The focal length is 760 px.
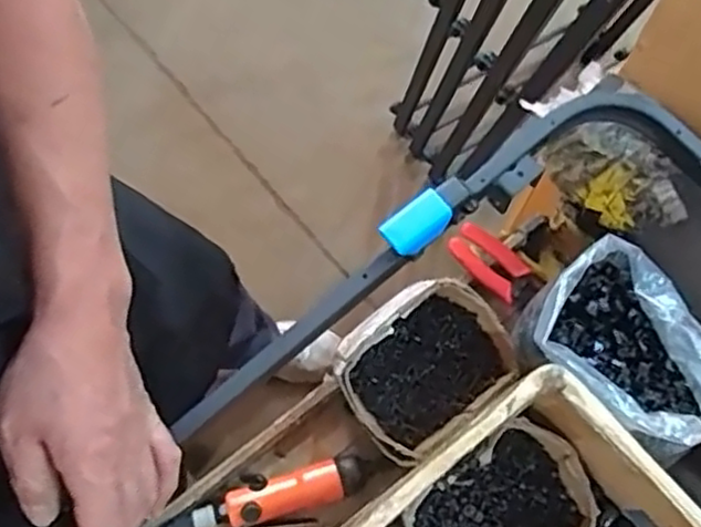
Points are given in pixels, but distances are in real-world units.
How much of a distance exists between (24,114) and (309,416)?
45.2 centimetres

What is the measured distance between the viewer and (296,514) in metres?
0.772

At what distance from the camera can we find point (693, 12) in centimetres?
69.1

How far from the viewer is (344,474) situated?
2.534 feet

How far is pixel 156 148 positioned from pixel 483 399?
1.078 meters

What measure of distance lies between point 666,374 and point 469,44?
0.664 m

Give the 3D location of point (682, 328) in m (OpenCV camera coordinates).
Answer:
(0.286, 0.055, 0.637)

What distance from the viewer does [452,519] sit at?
686 mm

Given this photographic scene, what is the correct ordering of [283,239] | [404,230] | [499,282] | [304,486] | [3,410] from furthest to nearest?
[283,239] > [499,282] > [304,486] > [404,230] > [3,410]

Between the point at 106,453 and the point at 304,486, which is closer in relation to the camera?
the point at 106,453

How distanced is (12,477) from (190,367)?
58.1 cm

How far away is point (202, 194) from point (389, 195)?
1.313 feet

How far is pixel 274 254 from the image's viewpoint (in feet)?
5.255

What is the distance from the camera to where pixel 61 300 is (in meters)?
0.462

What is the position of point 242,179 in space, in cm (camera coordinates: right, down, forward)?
(-22.6, -17.5, 161.5)

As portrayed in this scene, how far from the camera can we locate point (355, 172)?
5.536 feet

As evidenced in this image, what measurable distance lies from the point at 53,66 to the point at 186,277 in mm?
557

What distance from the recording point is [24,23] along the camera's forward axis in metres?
0.456

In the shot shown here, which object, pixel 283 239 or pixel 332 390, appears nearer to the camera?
pixel 332 390

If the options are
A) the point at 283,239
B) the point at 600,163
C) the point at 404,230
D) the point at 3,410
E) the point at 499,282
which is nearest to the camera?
the point at 3,410

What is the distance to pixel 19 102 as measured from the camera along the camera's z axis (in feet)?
1.503

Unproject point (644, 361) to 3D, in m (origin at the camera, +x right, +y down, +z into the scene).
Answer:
(0.263, 0.087, 0.662)

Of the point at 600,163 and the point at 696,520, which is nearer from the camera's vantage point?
the point at 696,520
